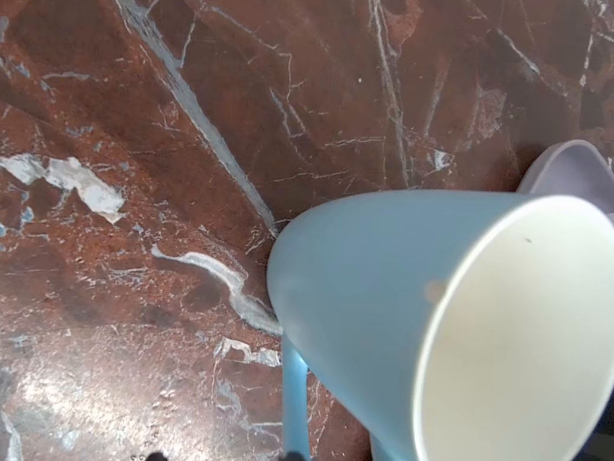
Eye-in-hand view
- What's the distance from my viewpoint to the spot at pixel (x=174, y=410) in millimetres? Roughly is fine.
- About 175 millimetres from the camera.
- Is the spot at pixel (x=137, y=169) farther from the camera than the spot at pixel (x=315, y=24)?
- No.
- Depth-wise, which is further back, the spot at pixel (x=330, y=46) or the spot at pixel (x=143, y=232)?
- The spot at pixel (x=330, y=46) sits farther back.
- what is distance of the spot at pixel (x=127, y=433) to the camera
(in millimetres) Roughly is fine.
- 165 millimetres.
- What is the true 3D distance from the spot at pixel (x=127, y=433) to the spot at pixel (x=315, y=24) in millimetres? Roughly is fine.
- Around 192 millimetres, point to point.
